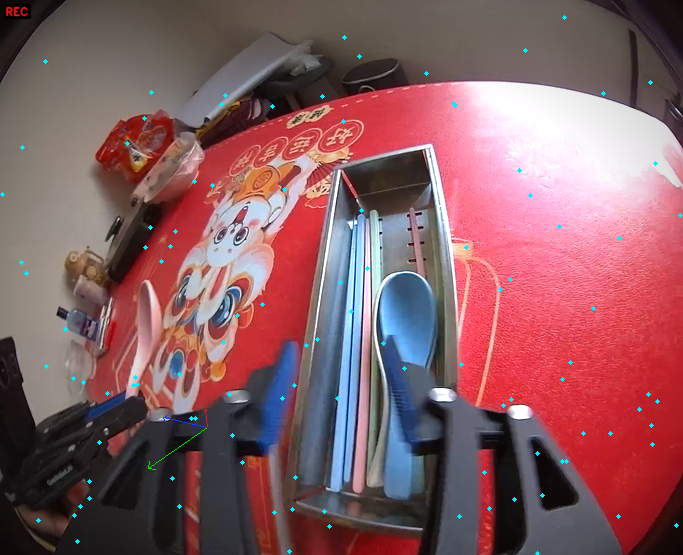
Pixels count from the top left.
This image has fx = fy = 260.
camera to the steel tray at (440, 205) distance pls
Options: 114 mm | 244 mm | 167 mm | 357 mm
167 mm
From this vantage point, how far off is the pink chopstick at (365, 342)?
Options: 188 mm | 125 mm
188 mm
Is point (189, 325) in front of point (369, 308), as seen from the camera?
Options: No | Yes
No
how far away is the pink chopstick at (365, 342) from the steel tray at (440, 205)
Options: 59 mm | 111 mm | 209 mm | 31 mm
111 mm
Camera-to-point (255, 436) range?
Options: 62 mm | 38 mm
62 mm
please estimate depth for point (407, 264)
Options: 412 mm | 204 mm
204 mm
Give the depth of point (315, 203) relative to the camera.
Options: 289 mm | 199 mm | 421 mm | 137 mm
289 mm
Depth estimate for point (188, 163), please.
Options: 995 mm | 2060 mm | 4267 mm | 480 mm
480 mm
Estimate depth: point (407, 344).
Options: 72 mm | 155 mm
155 mm
